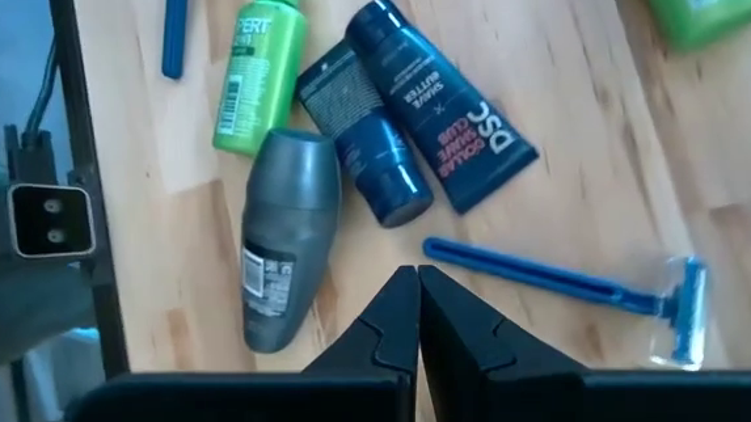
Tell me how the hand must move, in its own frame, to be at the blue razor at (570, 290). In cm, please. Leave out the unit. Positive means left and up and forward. (-7.1, -4.1, 6.1)
